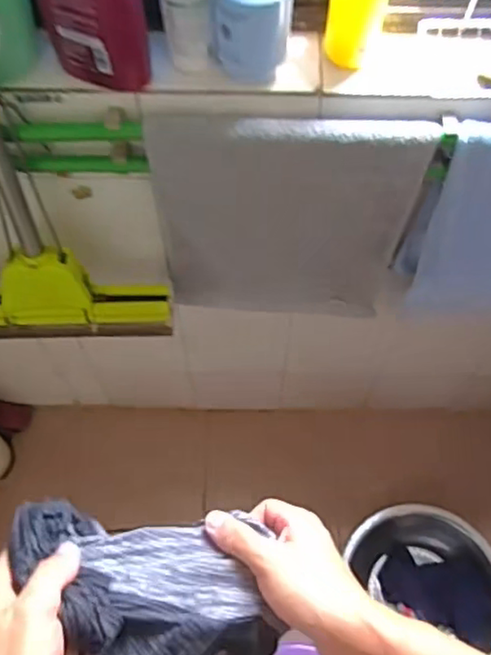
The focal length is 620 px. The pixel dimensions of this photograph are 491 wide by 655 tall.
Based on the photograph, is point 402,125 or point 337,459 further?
point 337,459

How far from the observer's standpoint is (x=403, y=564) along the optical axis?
130.6 cm

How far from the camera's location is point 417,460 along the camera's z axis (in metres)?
1.50

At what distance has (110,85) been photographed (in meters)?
0.65

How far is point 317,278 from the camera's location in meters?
0.92

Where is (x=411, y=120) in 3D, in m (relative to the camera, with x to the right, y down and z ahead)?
(0.182, -0.227, 0.669)

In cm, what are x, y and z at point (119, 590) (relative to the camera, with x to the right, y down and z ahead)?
(-8.3, 17.2, 40.8)

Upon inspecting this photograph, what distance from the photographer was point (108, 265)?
42.91 inches

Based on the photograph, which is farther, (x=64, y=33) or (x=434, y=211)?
(x=434, y=211)

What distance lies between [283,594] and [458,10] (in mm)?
602

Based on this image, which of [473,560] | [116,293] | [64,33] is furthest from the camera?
[473,560]

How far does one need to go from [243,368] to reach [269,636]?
0.85 meters

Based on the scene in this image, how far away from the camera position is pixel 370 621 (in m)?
0.38

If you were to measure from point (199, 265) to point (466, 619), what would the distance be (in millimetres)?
923

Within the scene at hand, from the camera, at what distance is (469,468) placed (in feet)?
4.81

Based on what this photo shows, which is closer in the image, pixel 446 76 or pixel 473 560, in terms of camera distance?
pixel 446 76

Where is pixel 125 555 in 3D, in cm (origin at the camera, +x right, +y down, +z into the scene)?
(-8.5, 16.2, 44.1)

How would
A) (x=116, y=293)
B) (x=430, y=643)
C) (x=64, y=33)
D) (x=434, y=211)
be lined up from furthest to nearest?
(x=116, y=293)
(x=434, y=211)
(x=64, y=33)
(x=430, y=643)

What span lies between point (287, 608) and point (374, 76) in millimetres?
538

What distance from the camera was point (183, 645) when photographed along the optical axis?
399mm

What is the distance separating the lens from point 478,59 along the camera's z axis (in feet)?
2.21

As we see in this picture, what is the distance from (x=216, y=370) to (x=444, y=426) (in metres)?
0.59

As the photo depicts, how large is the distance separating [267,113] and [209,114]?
0.214ft
